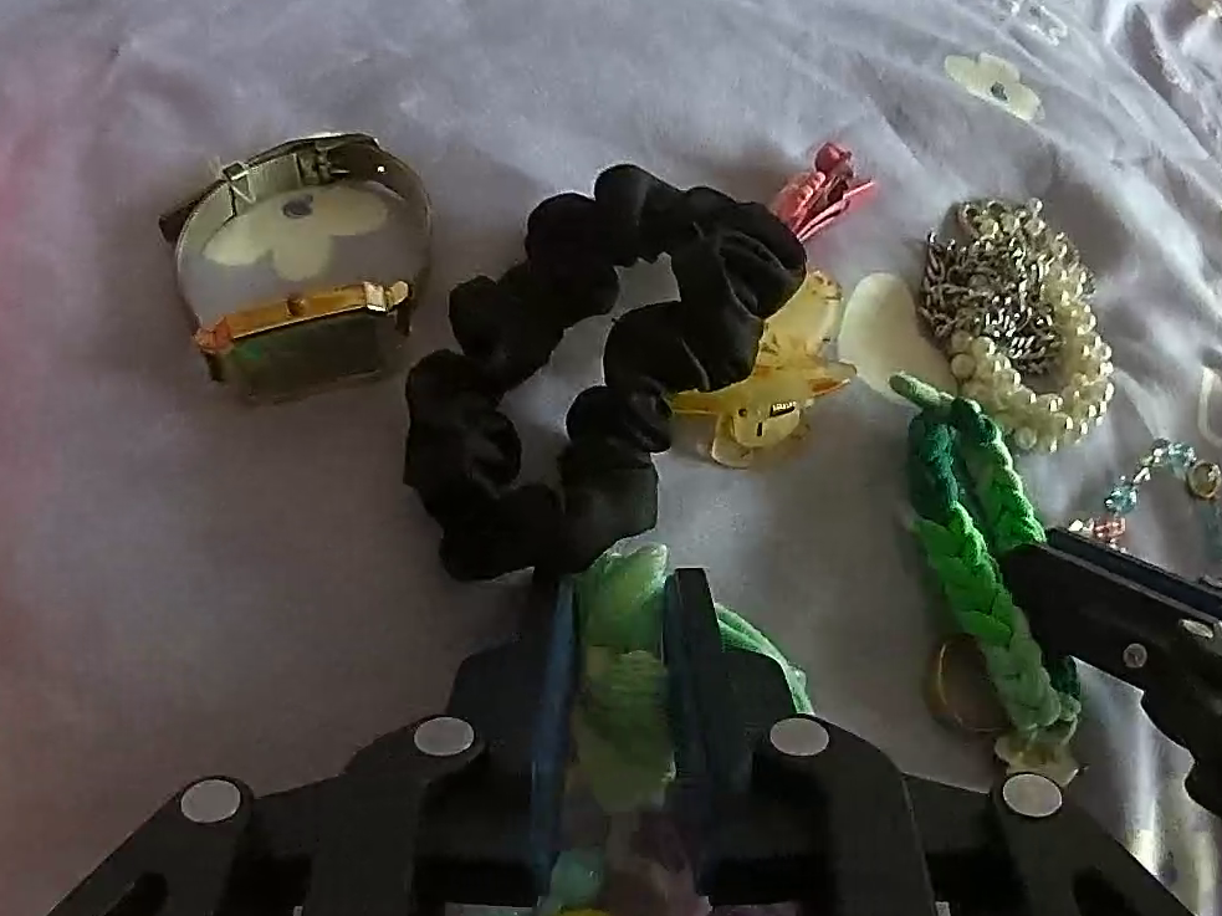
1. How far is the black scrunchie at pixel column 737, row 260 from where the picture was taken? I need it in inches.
5.2 inches
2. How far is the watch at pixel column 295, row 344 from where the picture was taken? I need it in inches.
5.2 inches
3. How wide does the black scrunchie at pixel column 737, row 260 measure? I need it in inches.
1.9 inches
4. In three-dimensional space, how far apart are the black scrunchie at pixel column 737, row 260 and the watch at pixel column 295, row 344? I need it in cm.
8.1 centimetres
